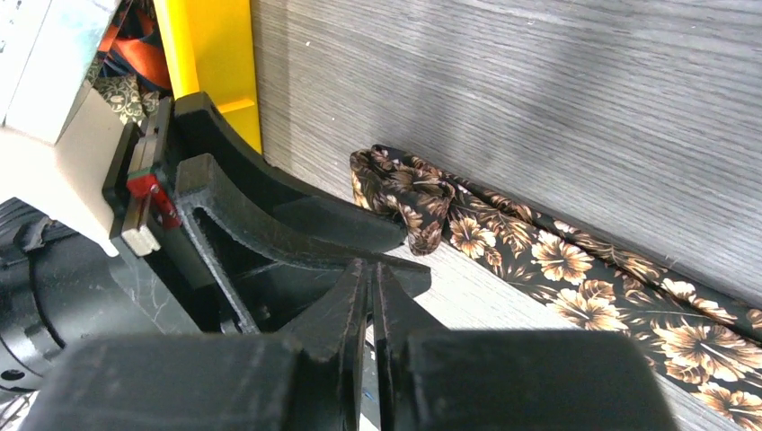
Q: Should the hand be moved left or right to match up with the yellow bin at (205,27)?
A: Left, that's it.
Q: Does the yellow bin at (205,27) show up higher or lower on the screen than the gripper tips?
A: In the picture, the yellow bin at (205,27) appears higher than the gripper tips.
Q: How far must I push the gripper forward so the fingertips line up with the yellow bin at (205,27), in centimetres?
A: Roughly 14.8cm.
